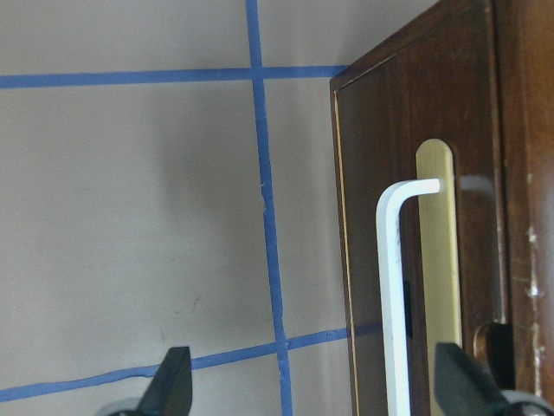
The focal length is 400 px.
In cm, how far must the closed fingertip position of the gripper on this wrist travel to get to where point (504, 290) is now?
8.9

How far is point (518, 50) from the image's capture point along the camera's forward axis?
0.519 feet

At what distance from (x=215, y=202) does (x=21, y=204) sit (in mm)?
149

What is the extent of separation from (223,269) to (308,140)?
13.6cm

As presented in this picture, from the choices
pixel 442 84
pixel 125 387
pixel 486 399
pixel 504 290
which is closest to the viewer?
pixel 486 399

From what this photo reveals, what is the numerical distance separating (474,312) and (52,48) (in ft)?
1.112

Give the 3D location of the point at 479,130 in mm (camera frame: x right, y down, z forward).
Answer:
(90, -36, 180)

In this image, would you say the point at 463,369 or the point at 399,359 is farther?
the point at 399,359

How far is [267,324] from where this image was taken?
0.359 metres

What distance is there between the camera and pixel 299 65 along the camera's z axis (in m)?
0.351

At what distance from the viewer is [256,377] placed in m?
0.359

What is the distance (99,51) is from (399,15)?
263 mm

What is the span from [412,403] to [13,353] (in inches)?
11.75

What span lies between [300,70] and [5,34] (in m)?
0.230

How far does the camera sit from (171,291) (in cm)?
33.8

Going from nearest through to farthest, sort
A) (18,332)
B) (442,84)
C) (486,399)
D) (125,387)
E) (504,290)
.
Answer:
1. (486,399)
2. (504,290)
3. (442,84)
4. (18,332)
5. (125,387)

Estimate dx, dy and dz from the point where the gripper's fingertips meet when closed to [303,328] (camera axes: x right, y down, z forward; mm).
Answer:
(9, 51, 206)

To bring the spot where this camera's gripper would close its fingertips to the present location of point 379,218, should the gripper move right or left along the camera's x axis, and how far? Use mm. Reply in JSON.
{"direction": "right", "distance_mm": 40}

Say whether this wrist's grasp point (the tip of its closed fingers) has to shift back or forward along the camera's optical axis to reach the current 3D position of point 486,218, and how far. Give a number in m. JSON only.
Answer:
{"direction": "forward", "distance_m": 0.020}

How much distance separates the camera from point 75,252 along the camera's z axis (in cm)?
32.0

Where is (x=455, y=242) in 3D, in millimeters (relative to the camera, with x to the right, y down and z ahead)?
(88, 16, 201)

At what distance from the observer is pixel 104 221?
0.323 meters

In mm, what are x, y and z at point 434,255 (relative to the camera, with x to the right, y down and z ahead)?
(83, 25, 216)

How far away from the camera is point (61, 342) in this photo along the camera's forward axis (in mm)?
321

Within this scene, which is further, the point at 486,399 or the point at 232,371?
the point at 232,371

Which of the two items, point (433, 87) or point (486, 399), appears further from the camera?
point (433, 87)

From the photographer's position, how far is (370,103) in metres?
0.284
